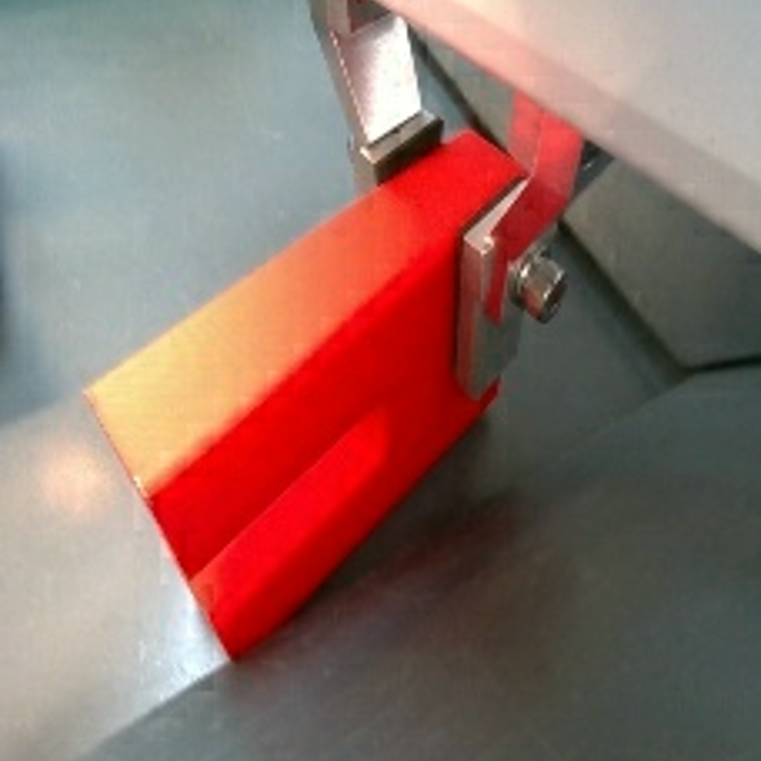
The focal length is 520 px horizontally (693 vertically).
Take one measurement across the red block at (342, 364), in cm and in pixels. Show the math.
Real size ≈ 6.4 cm
Edges: (271, 263), (419, 474)
Apparent size = sqrt((419 - 271)^2 + (474 - 263)^2) = 258 px
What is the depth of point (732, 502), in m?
0.110
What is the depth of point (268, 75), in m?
0.267
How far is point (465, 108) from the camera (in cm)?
26.1
